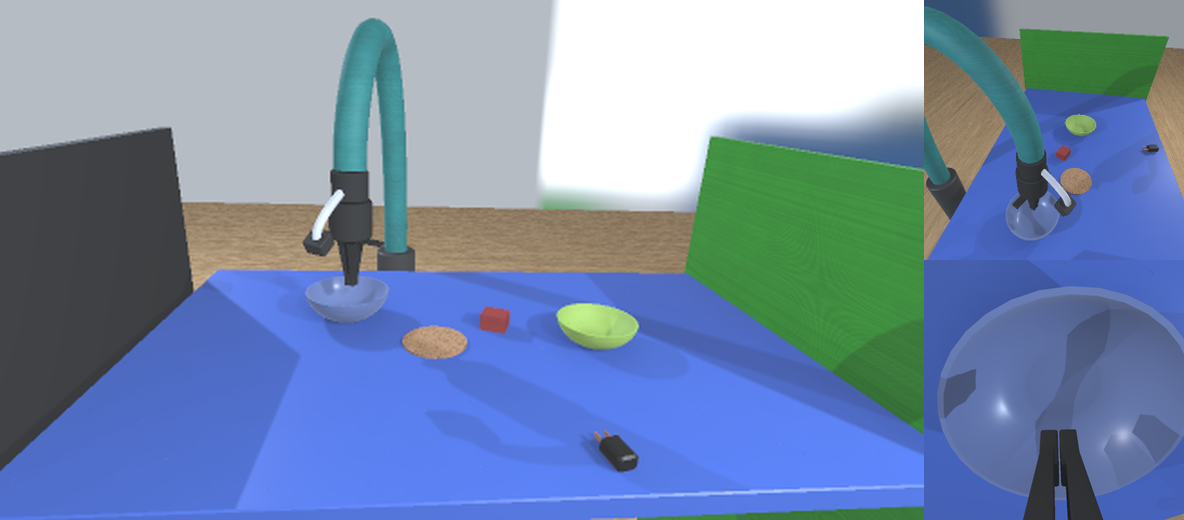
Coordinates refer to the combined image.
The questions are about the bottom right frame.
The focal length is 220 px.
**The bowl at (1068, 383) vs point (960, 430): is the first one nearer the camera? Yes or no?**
No.

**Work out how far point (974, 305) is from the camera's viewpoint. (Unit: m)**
0.136 meters.

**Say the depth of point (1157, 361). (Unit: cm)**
13.0 centimeters.

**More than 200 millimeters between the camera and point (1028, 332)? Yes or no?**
No.

